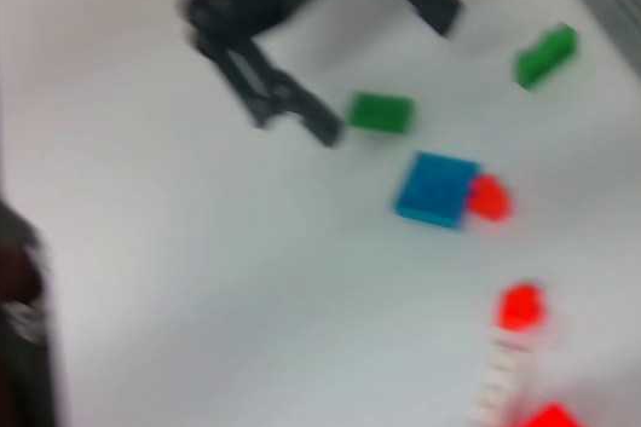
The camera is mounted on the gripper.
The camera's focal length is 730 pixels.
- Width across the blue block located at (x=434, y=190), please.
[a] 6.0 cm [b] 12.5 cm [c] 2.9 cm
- [c] 2.9 cm
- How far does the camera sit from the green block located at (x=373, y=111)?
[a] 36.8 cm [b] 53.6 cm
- [a] 36.8 cm
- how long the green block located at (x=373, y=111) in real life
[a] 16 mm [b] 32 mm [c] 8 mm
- [b] 32 mm
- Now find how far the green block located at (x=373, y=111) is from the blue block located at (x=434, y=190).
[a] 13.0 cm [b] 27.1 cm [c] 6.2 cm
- [c] 6.2 cm
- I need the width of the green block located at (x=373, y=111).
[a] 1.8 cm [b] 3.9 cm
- [a] 1.8 cm
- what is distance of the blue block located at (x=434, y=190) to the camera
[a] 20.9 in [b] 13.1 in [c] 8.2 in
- [b] 13.1 in
